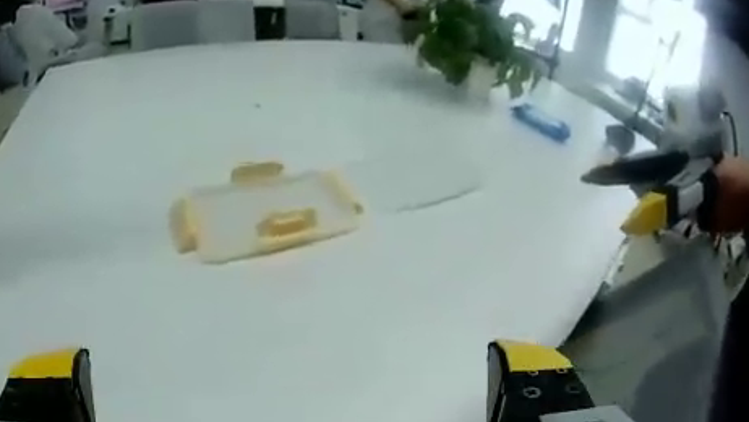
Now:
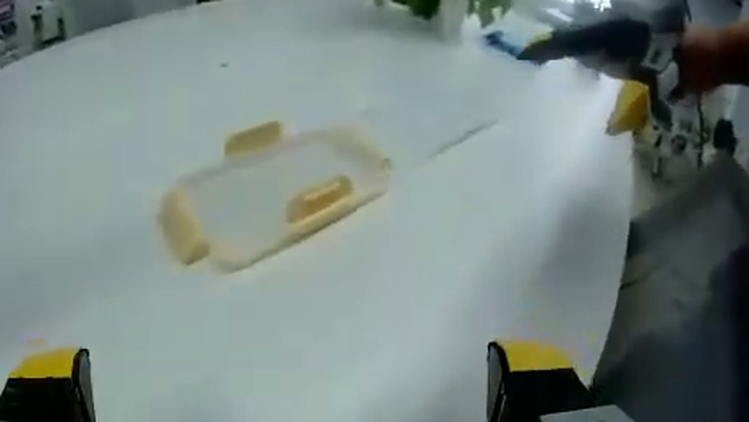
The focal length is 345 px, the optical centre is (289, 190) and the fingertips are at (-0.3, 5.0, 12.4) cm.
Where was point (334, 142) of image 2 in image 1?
[321, 183]
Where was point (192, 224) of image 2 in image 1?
[189, 225]
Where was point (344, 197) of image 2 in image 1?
[311, 227]
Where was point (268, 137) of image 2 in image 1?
[268, 171]
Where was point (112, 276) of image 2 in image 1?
[124, 250]
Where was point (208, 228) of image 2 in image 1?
[201, 230]
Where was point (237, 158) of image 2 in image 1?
[240, 183]
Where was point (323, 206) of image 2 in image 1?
[293, 231]
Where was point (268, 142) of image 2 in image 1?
[268, 175]
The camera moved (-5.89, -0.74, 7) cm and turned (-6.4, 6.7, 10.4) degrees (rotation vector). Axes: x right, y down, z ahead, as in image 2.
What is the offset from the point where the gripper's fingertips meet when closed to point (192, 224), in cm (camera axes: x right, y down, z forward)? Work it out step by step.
Match in image 1: (189, 225)
Lens distortion: small
Without the rotation = (189, 225) rotated by (6.4, -6.7, -10.4) degrees = (150, 209)
Shift in x = 150 - 192 = -42 px
Pixels from centre = 150 - 289 = -139 px
Depth = (focal length * move right - pixels from centre * move ahead) / shift = (345 * (-5.89) - (-139) * 7) / (-42) = (-2032.05 - (-973)) / (-42) = -1059.05 / (-42) = 25.2 cm
Right of the camera ~ -7.4 cm
Down from the camera ~ 2.6 cm
From the fingertips = (right, down, depth) - fingertips = (-7.4, 2.6, 25.2) - (-0.3, 5.0, 12.4) = (-7.1, -2.4, 12.8) cm
Between the fingers? no
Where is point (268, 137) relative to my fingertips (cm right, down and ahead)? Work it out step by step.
Match in image 1: (268, 171)
Lens distortion: small
Without the rotation = (268, 171) rotated by (6.4, -6.7, -10.4) degrees = (220, 140)
Shift in x = 220 - 268 = -48 px
Pixels from centre = 220 - 289 = -69 px
Depth = (focal length * move right - pixels from centre * move ahead) / shift = (345 * (-5.89) - (-69) * 7) / (-48) = (-2032.05 - (-483)) / (-48) = -1549.05 / (-48) = 32.3 cm
Right of the camera = (x - centre x) * depth / focal length = (268 - 289) * 32.3 / 345 = -2.0 cm
Down from the camera = (y - centre y) * depth / focal length = (137 - 190) * 32.3 / 345 = -5.0 cm
From the fingertips = (right, down, depth) - fingertips = (-2.0, -5.0, 32.3) - (-0.3, 5.0, 12.4) = (-1.7, -10.0, 19.9) cm
Between the fingers? no
